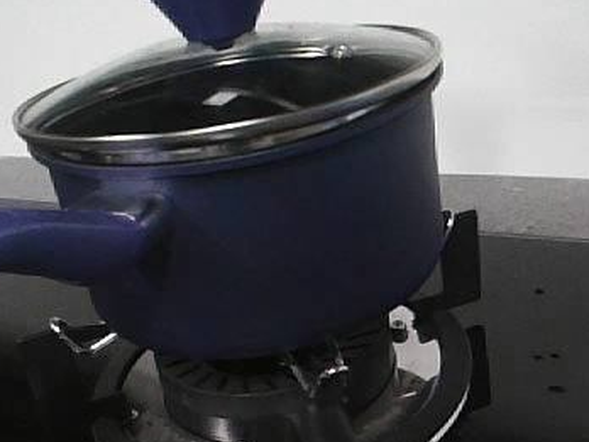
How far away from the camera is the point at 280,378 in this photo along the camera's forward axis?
1.090ft

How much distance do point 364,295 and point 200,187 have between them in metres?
0.075

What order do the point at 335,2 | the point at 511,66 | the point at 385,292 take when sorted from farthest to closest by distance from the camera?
the point at 335,2, the point at 511,66, the point at 385,292

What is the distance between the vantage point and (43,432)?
390mm

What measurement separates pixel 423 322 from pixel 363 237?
126mm

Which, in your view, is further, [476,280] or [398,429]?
[476,280]

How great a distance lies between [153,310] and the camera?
29.9 centimetres

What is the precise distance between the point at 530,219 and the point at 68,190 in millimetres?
324

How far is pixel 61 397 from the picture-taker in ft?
1.202

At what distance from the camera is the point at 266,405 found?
33.1 centimetres

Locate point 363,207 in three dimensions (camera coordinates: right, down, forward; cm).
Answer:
(2.4, -0.5, 29.1)

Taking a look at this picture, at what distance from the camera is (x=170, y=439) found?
35.3 centimetres

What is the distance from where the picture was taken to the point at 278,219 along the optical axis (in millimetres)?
278

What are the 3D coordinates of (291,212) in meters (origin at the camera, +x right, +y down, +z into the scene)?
(-0.001, -0.003, 0.279)

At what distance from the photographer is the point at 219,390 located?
0.336 metres

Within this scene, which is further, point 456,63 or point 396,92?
point 456,63

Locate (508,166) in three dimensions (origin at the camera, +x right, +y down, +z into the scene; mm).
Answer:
(155, -39, 600)

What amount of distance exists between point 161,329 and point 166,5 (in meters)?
0.122

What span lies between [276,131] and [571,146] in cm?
36.6

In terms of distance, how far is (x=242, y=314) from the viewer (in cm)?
29.1

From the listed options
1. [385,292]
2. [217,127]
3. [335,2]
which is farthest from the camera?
[335,2]
